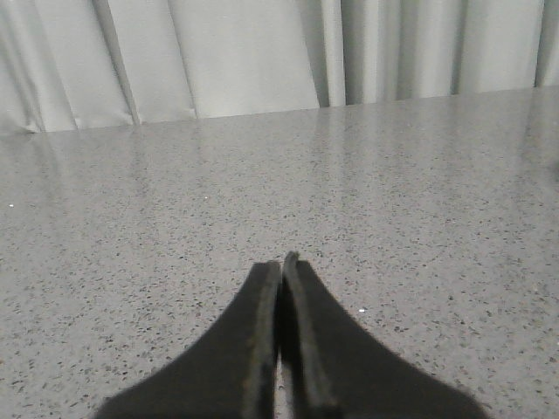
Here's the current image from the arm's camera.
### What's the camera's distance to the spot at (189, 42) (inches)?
It's 25.1 inches away.

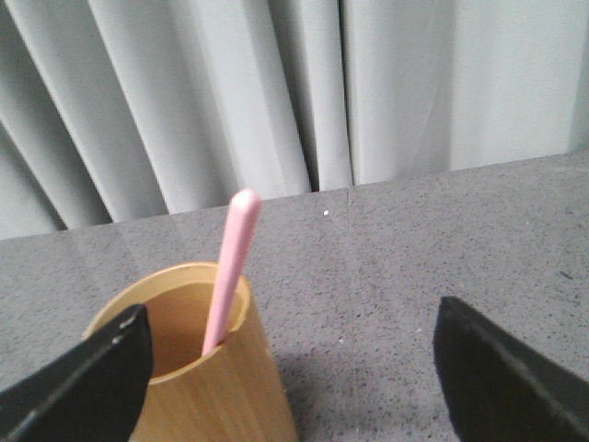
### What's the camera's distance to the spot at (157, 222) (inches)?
It's 22.6 inches away.

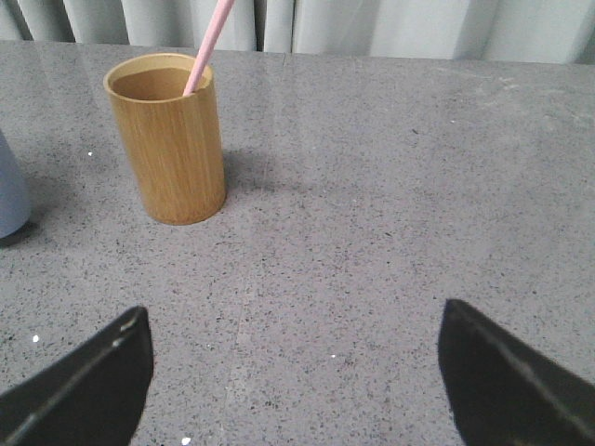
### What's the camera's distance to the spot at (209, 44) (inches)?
It's 12.0 inches away.

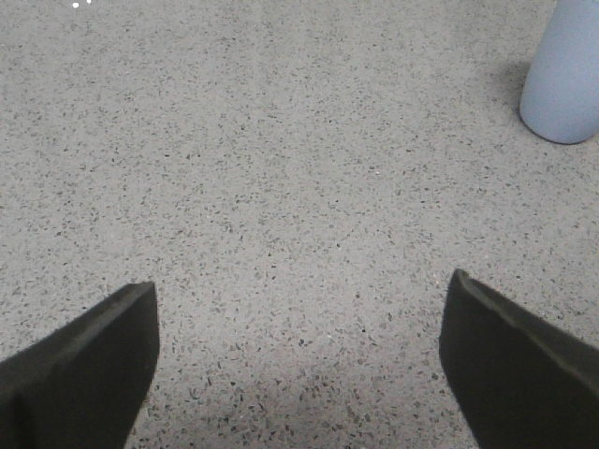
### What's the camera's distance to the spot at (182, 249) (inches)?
It's 10.5 inches away.

